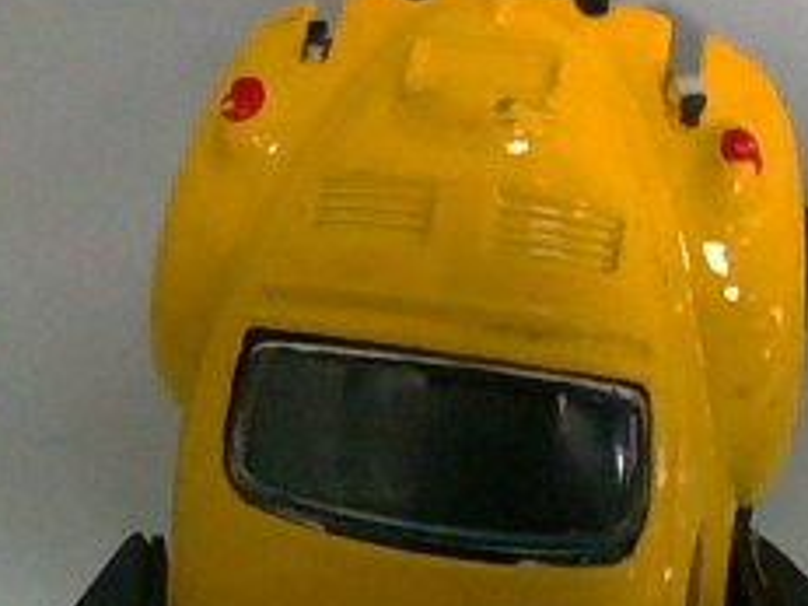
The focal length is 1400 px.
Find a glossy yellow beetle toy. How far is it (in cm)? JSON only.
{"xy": [463, 551], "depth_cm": 8.1}
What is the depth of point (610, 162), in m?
0.08
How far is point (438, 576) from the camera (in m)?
0.08
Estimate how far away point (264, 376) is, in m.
0.08
